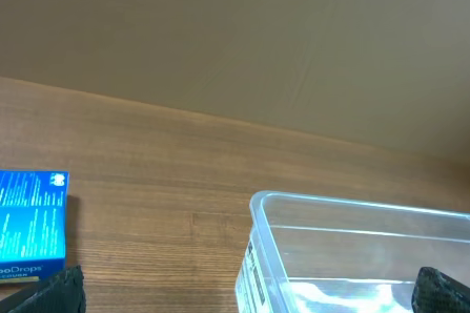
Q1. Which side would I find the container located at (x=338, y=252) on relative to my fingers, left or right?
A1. Right, that's it.

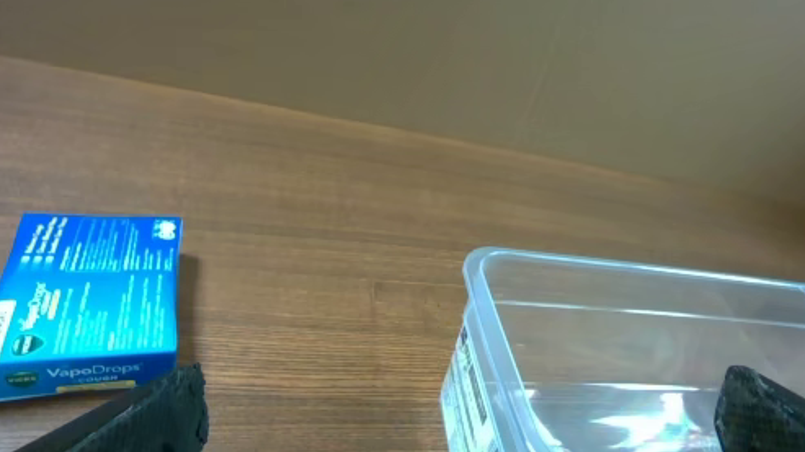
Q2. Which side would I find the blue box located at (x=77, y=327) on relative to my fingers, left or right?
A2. Left, that's it.

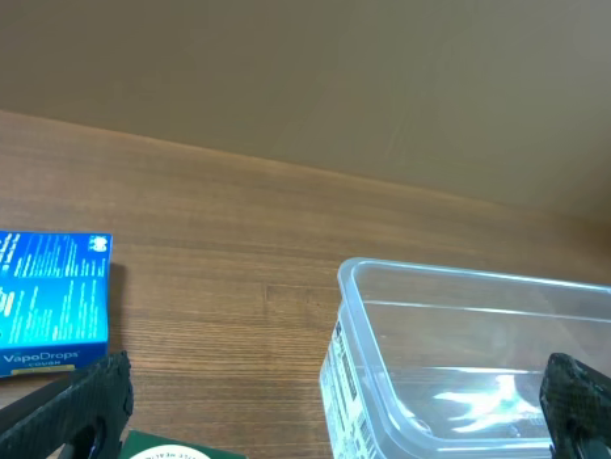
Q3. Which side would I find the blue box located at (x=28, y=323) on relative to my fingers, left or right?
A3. Left, that's it.

